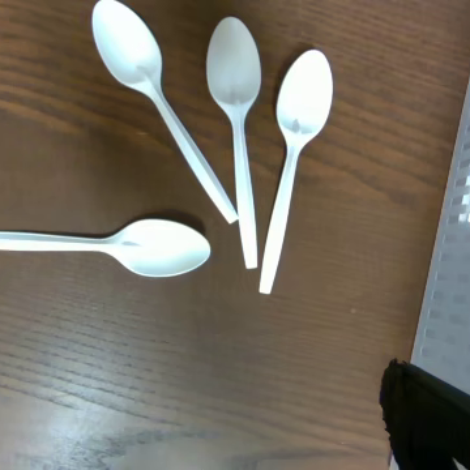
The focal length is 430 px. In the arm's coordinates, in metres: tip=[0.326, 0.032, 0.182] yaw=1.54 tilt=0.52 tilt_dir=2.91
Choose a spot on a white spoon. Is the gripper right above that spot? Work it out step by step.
White spoon: pixel (159, 248)
Where the gripper would land: (144, 299)
Gap right in the picture ~ 0.009 m
Gap up in the picture ~ 0.034 m
Picture right, in the arm's axes = (cos(yaw), sin(yaw)) = (cos(1.54), sin(1.54)) = (0.031, 1.000)
Picture up, in the arm's axes = (-sin(yaw), cos(yaw)) = (-1.000, 0.031)
Move = gap right * picture right + gap up * picture up = 0.009 * (0.031, 1.000) + 0.034 * (-1.000, 0.031) = (-0.034, 0.010) m
New position = tip + move = (0.326, 0.032) + (-0.034, 0.010) = (0.292, 0.042) m
Length of the move = sqrt((-0.034)**2 + 0.010**2) = 0.035 m
Lined up (within 0.02 m)? 0.035 >= 0.02, so no
